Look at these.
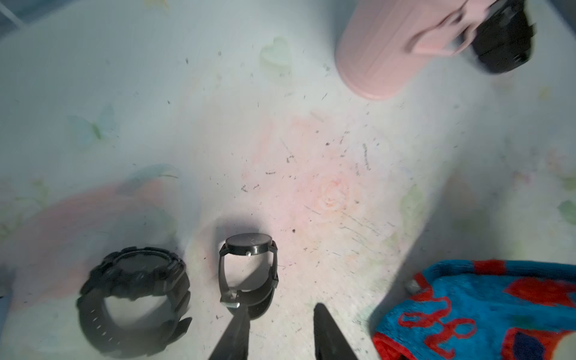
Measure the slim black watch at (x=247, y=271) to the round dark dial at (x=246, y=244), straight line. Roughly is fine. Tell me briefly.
4 cm

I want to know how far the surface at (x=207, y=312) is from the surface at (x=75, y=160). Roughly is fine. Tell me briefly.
Close to 17 cm.

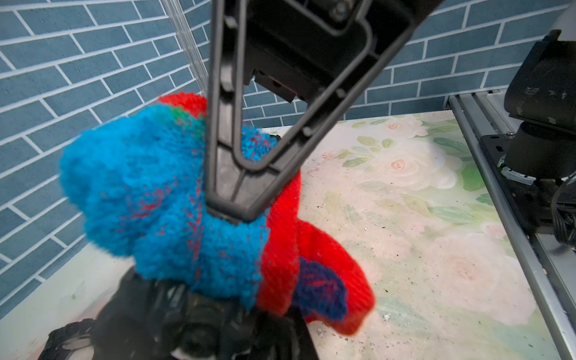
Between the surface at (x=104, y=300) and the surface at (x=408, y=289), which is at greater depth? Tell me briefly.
That's the surface at (x=104, y=300).

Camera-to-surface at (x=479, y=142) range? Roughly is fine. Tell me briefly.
Roughly 35 cm.

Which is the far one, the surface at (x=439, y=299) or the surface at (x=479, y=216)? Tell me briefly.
The surface at (x=479, y=216), by depth.

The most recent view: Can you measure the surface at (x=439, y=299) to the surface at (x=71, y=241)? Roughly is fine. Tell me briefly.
The distance is about 66 cm.

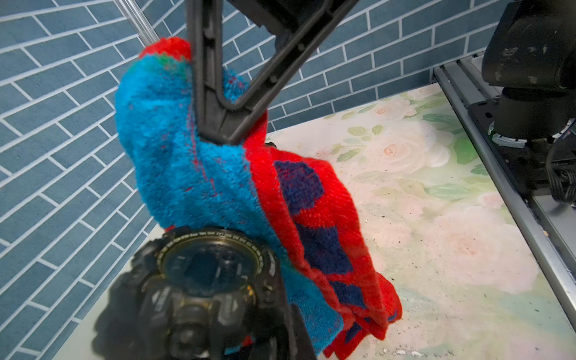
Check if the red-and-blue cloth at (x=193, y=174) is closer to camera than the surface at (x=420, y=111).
Yep

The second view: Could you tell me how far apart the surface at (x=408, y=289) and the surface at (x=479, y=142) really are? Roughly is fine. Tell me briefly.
Straight line: 30 cm.

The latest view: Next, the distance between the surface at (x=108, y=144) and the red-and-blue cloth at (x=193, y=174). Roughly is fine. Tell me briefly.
approx 61 cm

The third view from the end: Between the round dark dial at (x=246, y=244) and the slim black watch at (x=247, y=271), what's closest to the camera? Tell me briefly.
The round dark dial, it seems.

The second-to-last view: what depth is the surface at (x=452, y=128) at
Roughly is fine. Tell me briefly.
Around 40 cm.

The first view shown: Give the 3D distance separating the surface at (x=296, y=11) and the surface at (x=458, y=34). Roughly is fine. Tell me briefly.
Around 16 cm.

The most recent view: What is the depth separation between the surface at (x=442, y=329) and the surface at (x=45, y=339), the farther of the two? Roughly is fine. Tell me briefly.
I'd say 21 cm.

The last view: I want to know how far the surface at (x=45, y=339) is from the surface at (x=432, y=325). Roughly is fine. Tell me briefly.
My estimate is 65 cm.

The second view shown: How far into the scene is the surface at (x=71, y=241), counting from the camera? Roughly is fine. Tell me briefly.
Approximately 44 cm.

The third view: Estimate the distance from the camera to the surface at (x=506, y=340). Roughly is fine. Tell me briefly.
17 cm or so.

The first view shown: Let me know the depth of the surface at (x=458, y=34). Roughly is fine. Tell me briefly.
Roughly 15 cm.

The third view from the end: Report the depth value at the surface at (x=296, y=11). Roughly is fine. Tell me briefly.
Depth: 23 cm.

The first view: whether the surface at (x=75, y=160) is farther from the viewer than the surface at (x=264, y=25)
Nope

